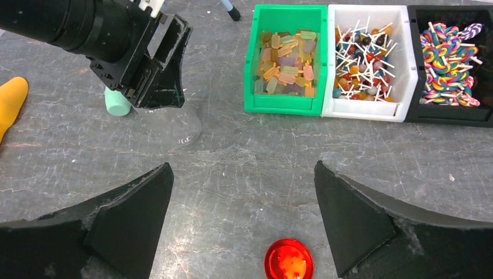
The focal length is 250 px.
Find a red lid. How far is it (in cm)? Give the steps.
Location: (288, 263)
Edges: (264, 258), (312, 258)
Apparent size = 312 - 264 = 48 px
Actual size: about 6.2 cm
Depth = focal length * actual size / apparent size = 250 * 6.2 / 48 = 32.3 cm
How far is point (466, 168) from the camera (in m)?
0.361
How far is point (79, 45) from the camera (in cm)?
20.9
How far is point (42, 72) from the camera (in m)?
0.525
